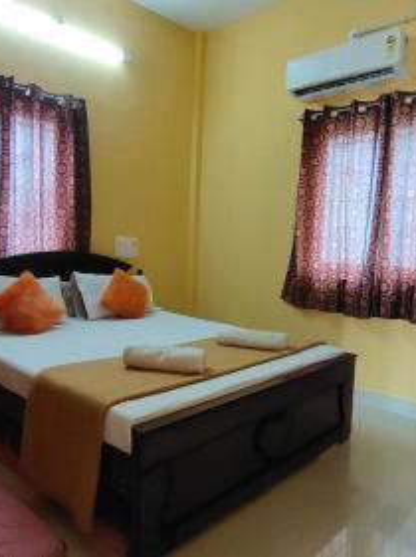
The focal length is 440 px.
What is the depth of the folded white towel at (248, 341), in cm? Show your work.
Opposite edges: (216, 336), (289, 342)
Actual size ≈ 39.1 cm
Size in the image = √((289 - 216)² + (342 - 336)²) = 73 px
Depth = focal length · actual size / size in the image = 440 · 39.1 / 73 = 235.7 cm
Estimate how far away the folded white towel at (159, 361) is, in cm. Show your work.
Opposite edges: (122, 357), (206, 361)
Actual size ≈ 36.1 cm
Size in the image = √((206 - 122)² + (361 - 357)²) = 84 px
Depth = focal length · actual size / size in the image = 440 · 36.1 / 84 = 189.1 cm
